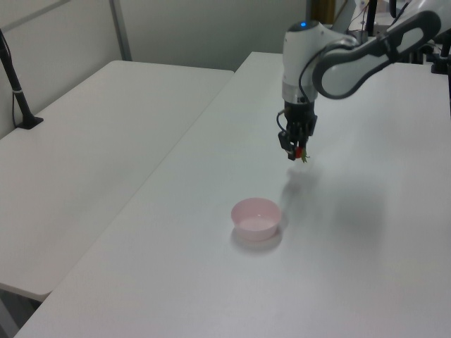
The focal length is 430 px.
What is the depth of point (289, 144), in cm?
109.3
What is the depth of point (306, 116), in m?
1.055
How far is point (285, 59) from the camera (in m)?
0.984
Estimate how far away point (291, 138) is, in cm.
111.3
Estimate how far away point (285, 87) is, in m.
1.024
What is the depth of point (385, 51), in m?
0.838
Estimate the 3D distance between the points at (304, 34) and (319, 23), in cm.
5.0
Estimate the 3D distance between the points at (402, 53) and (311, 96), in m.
0.234
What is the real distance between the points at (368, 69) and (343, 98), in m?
0.083
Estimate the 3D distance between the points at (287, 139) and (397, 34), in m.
0.356
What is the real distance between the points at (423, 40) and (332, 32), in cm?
19.9
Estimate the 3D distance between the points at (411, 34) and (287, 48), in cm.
26.0
